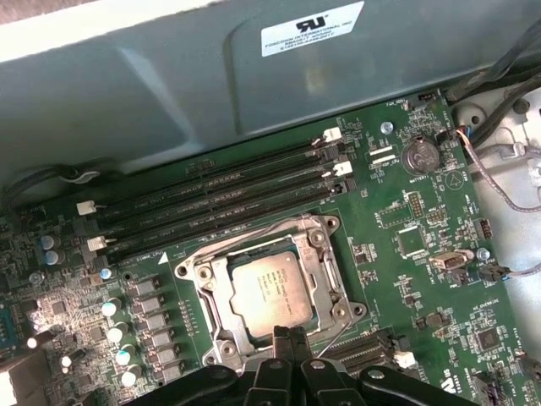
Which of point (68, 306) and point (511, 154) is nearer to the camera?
point (68, 306)

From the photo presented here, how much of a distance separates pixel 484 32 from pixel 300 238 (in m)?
0.13

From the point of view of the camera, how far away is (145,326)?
196mm

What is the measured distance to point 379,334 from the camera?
200mm

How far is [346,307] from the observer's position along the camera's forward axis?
0.20 meters

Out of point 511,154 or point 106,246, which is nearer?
point 106,246

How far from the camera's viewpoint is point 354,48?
12.2 centimetres

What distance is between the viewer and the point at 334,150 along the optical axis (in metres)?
0.19

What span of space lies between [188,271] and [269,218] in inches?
2.25

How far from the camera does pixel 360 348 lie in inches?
7.84

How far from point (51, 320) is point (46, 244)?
0.05 metres

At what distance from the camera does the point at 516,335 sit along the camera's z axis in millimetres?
211

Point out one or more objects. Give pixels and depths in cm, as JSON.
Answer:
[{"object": "cpu cover", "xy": [329, 269], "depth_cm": 19.8}, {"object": "thin metal lever rod", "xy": [330, 342], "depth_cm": 20.0}]

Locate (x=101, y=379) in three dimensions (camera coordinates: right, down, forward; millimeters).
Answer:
(-99, 101, 194)

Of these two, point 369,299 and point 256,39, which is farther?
point 369,299

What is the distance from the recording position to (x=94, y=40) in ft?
0.18

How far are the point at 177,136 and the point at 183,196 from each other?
0.04 m

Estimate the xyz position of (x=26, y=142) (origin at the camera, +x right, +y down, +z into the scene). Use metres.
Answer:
(-0.091, -0.024, 0.123)
